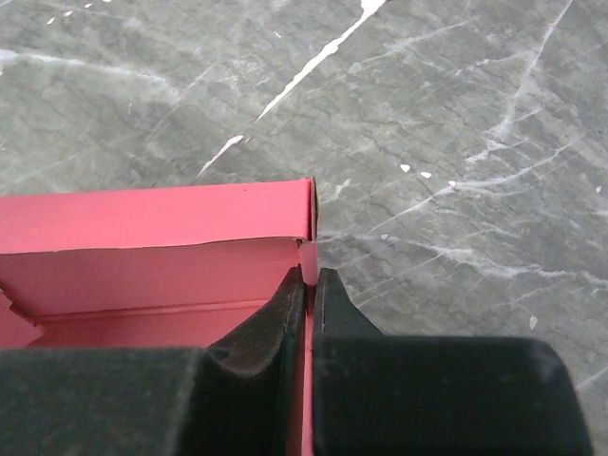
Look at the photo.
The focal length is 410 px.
[request] Tell me the distance from the viewpoint to the spot at (x=515, y=175). Measure in cm. Just the number.
[reply] 19.6
[request] distance from the spot at (x=322, y=142) to the spot at (x=195, y=29)? Measure in cm. Just the number.
[reply] 8.8
[request] What's the depth of the spot at (x=285, y=82) in this frame? Measure in cm. Just the number.
[reply] 20.6
